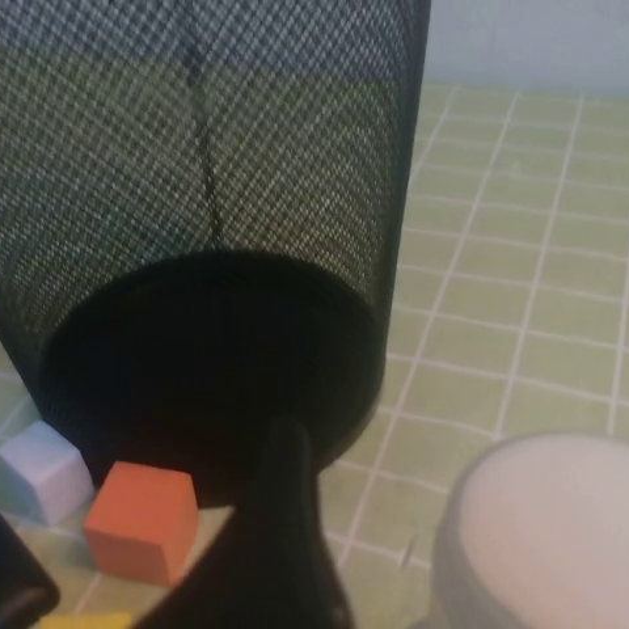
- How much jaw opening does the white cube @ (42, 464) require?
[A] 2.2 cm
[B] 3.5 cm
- B
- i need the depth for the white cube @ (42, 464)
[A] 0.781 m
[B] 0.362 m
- B
